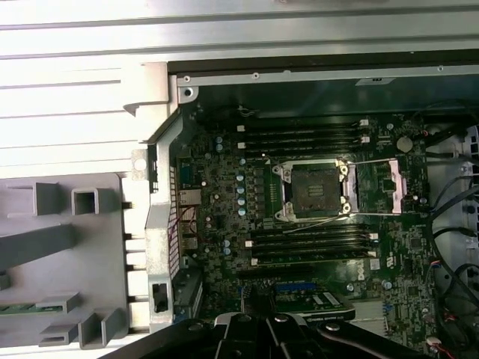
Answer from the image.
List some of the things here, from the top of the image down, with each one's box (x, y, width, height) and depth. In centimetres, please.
1. black cable: [410, 99, 69, 48]; 37.8 cm
2. green motherboard: [177, 114, 258, 237]; 36.0 cm
3. black cable: [426, 152, 53, 14]; 38.3 cm
4. CPU socket: [272, 159, 86, 63]; 36.1 cm
5. gray plastic tray: [0, 174, 129, 175]; 36.9 cm
6. black cable: [429, 185, 50, 47]; 30.8 cm
7. black cable: [430, 227, 49, 81]; 34.7 cm
8. black cable: [442, 263, 37, 33]; 35.2 cm
9. green expansion card: [0, 304, 63, 12]; 35.0 cm
10. black cable: [437, 311, 40, 41]; 35.3 cm

